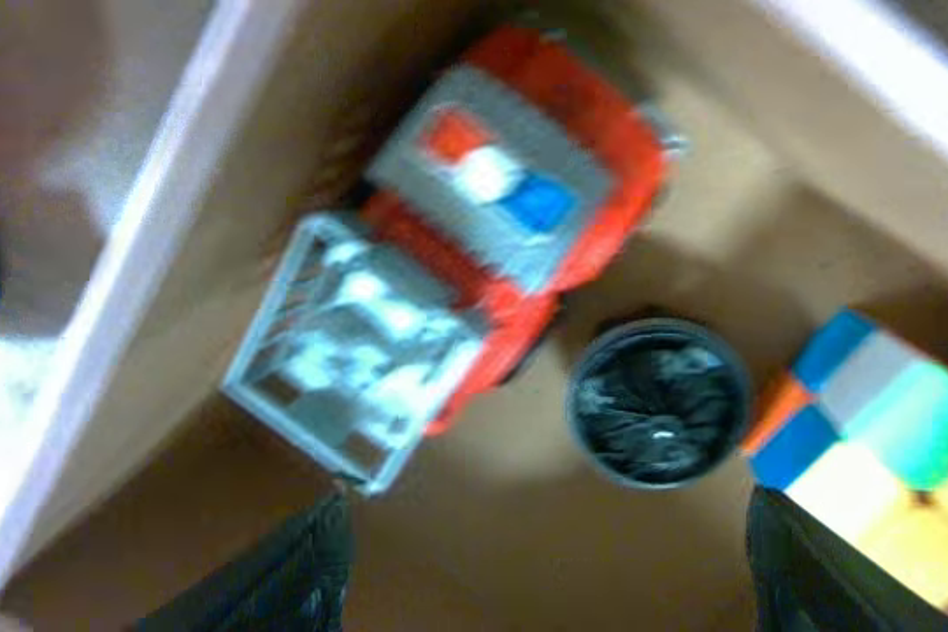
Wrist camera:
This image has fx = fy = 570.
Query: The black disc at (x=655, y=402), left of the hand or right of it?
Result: Right
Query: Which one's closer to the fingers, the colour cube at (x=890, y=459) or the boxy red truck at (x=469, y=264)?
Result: The boxy red truck
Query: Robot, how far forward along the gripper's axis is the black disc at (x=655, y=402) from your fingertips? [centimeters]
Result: Approximately 7.6 cm
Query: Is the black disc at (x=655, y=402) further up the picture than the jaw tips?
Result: Yes
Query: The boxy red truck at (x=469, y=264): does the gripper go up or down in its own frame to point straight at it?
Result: Up
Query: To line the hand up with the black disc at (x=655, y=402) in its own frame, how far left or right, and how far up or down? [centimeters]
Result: Right by 3.7 cm; down by 2.6 cm
